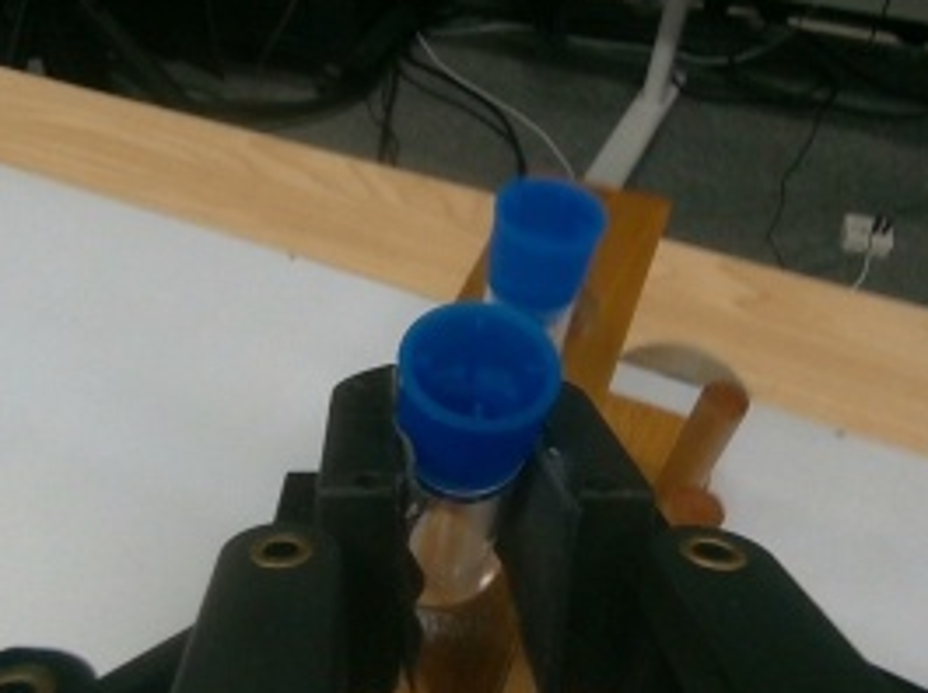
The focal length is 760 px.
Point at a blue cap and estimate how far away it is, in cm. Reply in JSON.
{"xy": [551, 211], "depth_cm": 11.1}
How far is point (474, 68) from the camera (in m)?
1.682
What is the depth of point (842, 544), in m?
0.213
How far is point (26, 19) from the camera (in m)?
1.318
